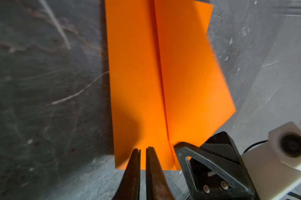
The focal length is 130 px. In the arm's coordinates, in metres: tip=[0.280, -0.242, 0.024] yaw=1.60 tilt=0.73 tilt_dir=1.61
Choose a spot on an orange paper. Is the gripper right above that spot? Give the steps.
Orange paper: pixel (134, 72)
Spot straight below the gripper: (135, 150)
Error right in the picture ≈ 0.004 m
Error up in the picture ≈ 0.058 m
Picture right, in the arm's axes = (cos(yaw), sin(yaw)) = (cos(1.60), sin(1.60)) = (-0.029, 1.000)
Picture up, in the arm's axes = (-sin(yaw), cos(yaw)) = (-1.000, -0.029)
Move = error right * picture right + error up * picture up = 0.004 * (-0.029, 1.000) + 0.058 * (-1.000, -0.029) = (-0.058, 0.002) m
New position = tip + move = (0.280, -0.242) + (-0.058, 0.002) = (0.222, -0.240) m
Distance to move = sqrt((-0.058)^2 + 0.002^2) = 0.058 m
Lined up (within 0.02 m)? 0.058 >= 0.02, so no
